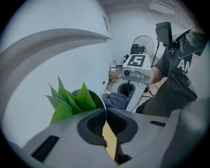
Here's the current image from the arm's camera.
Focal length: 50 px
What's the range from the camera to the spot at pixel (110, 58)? about 191.3 cm
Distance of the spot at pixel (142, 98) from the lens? about 111.1 cm
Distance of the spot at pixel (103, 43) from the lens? about 124.7 cm
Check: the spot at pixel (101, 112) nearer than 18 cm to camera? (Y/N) Y
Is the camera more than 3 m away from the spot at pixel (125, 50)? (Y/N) N
